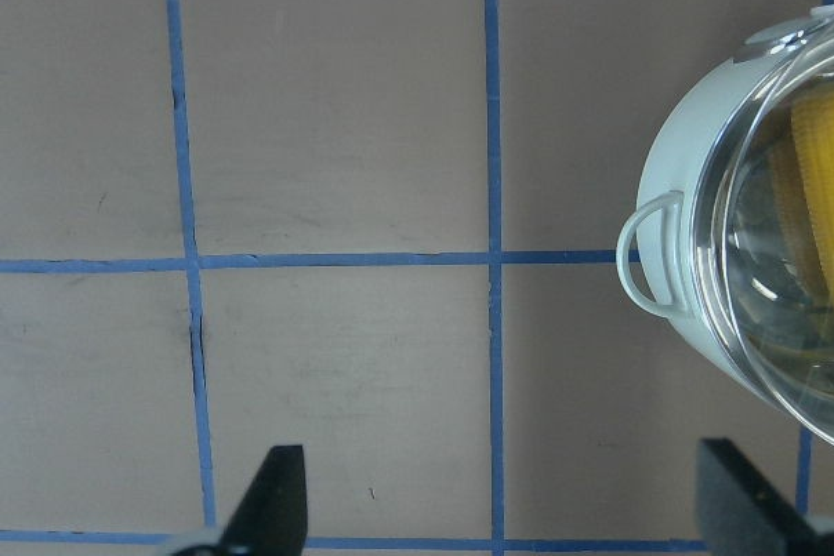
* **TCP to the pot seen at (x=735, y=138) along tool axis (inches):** 7.6
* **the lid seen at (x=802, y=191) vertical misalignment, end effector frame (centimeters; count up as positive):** 5.3
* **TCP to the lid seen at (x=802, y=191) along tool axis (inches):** 10.7
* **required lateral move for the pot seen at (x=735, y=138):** right
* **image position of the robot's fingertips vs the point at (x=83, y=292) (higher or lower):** lower
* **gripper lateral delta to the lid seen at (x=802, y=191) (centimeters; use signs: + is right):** 22.7
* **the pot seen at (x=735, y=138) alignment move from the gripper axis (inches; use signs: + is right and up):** 5.7, 3.4
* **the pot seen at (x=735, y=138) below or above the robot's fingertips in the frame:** above
